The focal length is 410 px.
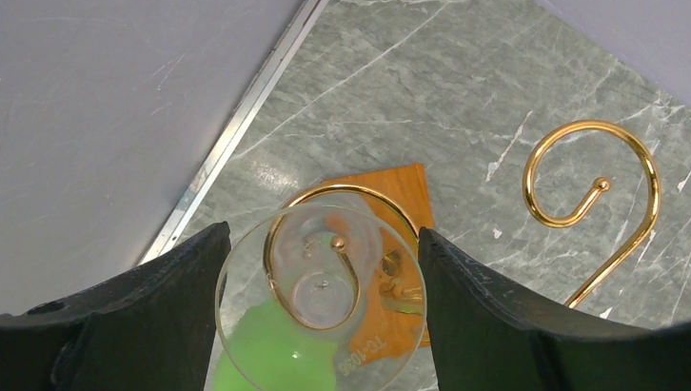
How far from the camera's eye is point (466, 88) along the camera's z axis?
1.634ft

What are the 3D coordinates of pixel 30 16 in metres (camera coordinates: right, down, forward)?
(-0.125, -0.071, 0.158)

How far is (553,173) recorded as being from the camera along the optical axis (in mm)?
511

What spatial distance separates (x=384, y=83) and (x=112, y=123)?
1.035 feet

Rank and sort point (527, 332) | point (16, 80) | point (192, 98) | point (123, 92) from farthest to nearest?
point (192, 98), point (123, 92), point (16, 80), point (527, 332)

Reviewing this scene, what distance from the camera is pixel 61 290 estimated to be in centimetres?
34.0

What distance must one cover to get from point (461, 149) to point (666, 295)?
1.083 feet

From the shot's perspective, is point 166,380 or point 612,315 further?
point 612,315

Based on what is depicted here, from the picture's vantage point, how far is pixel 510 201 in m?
0.507

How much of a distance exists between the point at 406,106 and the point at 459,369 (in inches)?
16.68

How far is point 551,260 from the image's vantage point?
514 millimetres

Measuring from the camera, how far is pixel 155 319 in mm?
90

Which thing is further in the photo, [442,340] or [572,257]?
[572,257]

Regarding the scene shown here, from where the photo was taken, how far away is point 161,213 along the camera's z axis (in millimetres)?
471

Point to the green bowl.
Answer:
[263,364]

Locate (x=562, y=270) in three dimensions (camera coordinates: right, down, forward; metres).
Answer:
(0.271, 0.094, 0.515)

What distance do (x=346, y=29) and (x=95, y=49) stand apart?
1.090ft

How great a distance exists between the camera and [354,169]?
48.9 centimetres

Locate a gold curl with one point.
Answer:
(597, 184)
